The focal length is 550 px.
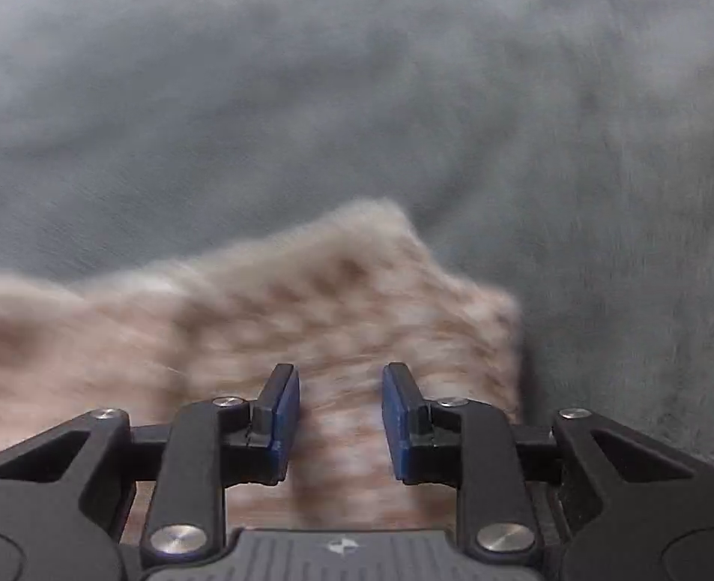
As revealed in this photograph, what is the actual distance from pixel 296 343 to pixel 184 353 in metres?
0.034

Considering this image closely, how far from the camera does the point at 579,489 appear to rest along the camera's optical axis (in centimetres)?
7.3

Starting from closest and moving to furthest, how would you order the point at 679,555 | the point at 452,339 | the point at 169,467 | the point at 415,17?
the point at 679,555
the point at 169,467
the point at 452,339
the point at 415,17

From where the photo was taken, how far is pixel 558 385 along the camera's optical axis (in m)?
0.193

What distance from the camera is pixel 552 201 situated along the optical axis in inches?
9.68

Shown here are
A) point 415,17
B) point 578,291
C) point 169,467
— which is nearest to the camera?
point 169,467

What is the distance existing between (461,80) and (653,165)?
0.399 ft

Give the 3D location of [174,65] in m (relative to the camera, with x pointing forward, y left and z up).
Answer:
(0.358, 0.130, 0.158)

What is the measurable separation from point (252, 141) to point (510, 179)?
14.0 centimetres

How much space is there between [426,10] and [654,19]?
0.176m

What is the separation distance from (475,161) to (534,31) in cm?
14.1

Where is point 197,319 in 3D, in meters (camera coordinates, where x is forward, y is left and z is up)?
(0.166, 0.049, -0.009)

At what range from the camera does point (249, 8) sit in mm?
395

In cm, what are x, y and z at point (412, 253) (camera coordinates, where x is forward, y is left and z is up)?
(17.7, -1.8, 1.2)

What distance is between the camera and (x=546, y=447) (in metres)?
0.088

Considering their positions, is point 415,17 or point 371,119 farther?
point 415,17

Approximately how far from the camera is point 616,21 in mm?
337

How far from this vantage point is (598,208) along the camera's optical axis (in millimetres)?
241

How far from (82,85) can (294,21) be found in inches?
6.63

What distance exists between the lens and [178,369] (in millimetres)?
158

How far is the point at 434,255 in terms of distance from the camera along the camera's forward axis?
23.5cm

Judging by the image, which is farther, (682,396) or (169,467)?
(682,396)
